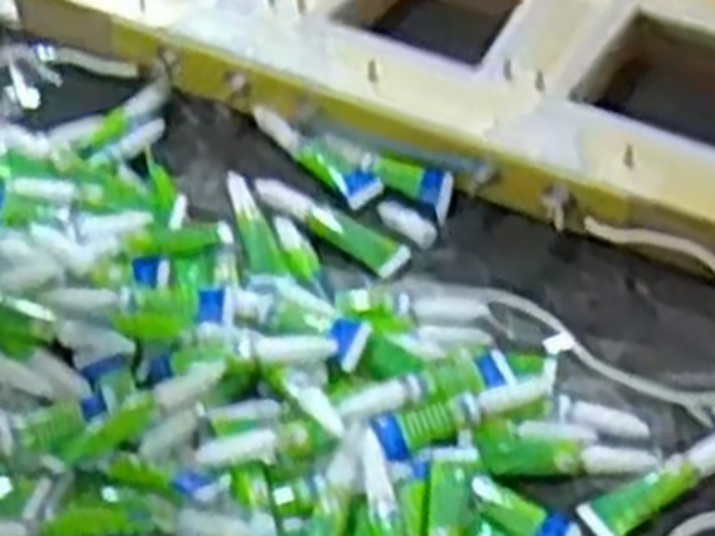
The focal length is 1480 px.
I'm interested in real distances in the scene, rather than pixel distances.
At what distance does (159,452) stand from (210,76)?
0.760 feet

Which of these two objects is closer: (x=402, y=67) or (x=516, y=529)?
(x=516, y=529)

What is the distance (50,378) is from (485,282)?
20.2 cm

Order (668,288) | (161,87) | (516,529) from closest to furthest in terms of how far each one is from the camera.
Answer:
(516,529), (668,288), (161,87)

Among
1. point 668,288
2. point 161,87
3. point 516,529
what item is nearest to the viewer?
point 516,529

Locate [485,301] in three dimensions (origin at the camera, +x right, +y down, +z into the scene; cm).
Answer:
(5.7, 1.5, 65.6)

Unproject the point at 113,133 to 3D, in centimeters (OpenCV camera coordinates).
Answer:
(-12.1, -6.7, 73.5)

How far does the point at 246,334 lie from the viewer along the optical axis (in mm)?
620

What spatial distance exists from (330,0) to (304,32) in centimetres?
2.5

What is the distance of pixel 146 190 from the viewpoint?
0.699 meters

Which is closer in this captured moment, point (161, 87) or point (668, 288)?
point (668, 288)

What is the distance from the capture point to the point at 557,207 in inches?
27.06

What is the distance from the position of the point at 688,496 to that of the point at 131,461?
0.223 meters

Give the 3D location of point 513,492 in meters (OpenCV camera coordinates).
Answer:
(0.062, 0.089, 0.593)

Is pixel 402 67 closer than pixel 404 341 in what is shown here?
No

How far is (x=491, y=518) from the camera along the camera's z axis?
59.0cm

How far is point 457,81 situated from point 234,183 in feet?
0.392

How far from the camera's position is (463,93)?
2.341 feet

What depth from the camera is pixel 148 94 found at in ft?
2.452

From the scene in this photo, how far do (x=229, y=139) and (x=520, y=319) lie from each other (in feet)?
0.618

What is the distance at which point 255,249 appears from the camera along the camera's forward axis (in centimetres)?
68.1

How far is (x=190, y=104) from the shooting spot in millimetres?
771

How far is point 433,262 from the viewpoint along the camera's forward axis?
27.06 inches
